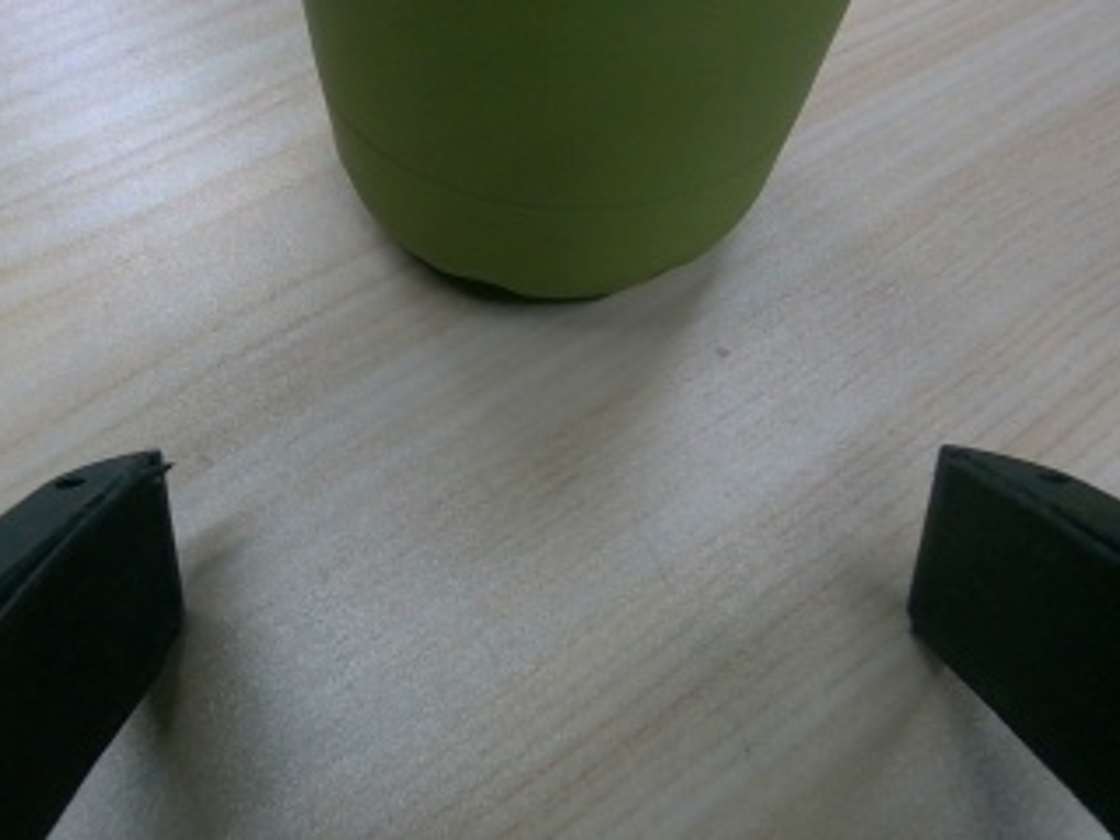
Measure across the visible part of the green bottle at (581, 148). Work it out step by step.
Physical size ≈ 6.0 cm
Endpoints: (341, 148), (778, 148)
Apparent size = 778 - 341 = 437 px
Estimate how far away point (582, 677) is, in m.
0.094
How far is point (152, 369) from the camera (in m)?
0.113
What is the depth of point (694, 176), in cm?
9.5
